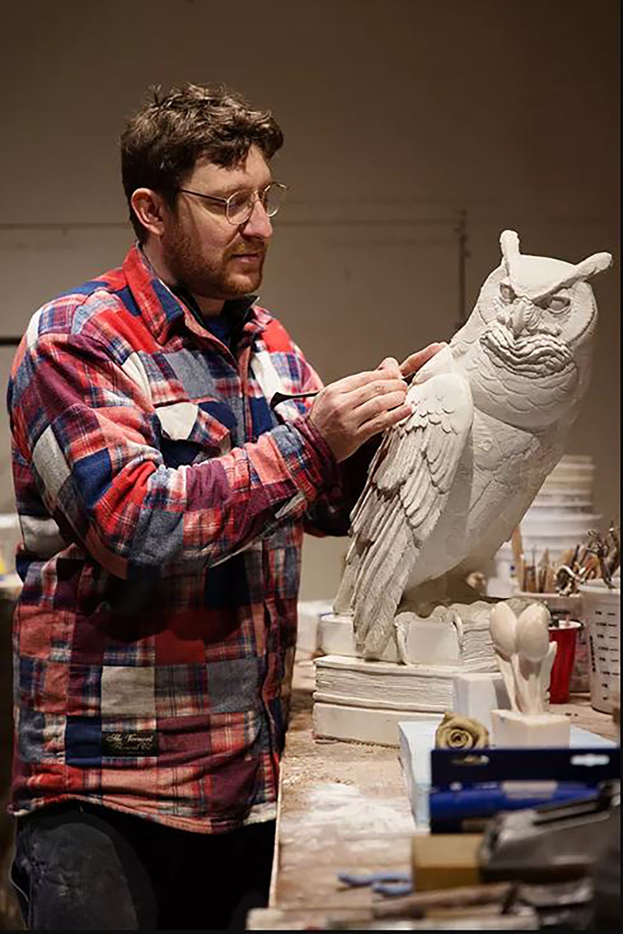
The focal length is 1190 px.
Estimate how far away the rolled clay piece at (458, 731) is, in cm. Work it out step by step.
Endpoints: (435, 731), (488, 732)
Actual span ≈ 7.1 cm
Span in the image = √((488 − 435)² + (732 − 731)²) = 53 px
Depth = focal length × actual span / span in the image = 1190 × 7.1 / 53 = 159.4 cm
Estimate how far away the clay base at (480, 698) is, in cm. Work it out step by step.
Endpoints: (490, 673), (490, 732)
Actual span ≈ 8.5 cm
Span in the image = 732 − 673 = 59 px
Depth = focal length × actual span / span in the image = 1190 × 8.5 / 59 = 171.4 cm
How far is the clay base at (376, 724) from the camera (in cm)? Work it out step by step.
Endpoints: (312, 709), (439, 721)
Actual span ≈ 21.9 cm
Span in the image = √((439 − 312)² + (721 − 709)²) = 128 px
Depth = focal length × actual span / span in the image = 1190 × 21.9 / 128 = 203.6 cm
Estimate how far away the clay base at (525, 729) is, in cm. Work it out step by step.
Endpoints: (491, 729), (570, 729)
Actual span ≈ 10.2 cm
Span in the image = 570 − 491 = 79 px
Depth = focal length × actual span / span in the image = 1190 × 10.2 / 79 = 153.6 cm
